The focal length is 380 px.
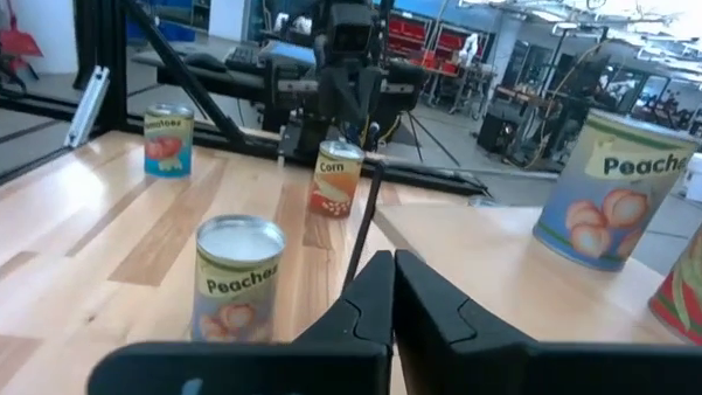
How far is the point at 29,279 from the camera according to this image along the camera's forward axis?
331 millimetres

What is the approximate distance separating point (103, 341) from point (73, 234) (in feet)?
0.553

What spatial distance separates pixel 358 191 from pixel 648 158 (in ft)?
1.601

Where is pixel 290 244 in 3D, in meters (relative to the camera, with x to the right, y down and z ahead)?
(-0.075, 0.059, 0.475)

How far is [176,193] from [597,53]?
518.8 cm

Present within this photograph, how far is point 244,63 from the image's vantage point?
3.884ft

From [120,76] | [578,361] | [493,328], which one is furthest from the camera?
[120,76]

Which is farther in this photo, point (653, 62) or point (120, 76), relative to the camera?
point (653, 62)

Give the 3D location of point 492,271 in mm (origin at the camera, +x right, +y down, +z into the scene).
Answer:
(85, 45, 226)

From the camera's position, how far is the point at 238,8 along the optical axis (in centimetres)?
458.4

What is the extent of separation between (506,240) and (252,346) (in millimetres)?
265

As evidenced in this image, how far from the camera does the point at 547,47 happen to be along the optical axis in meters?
4.559

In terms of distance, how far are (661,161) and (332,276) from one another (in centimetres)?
31.3

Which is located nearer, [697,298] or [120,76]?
[697,298]

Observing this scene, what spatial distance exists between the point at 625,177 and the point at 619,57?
17.104ft

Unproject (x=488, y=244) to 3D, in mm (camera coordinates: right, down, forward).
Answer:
(94, 33, 258)

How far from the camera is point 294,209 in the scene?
56.1 centimetres

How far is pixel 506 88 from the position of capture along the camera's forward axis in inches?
187.91

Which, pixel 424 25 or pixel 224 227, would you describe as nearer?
pixel 224 227

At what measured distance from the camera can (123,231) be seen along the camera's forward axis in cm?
42.5

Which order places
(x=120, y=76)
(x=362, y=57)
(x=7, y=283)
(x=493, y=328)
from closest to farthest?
(x=493, y=328)
(x=7, y=283)
(x=362, y=57)
(x=120, y=76)

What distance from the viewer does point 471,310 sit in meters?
0.069

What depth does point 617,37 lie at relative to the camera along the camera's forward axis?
439.8 centimetres
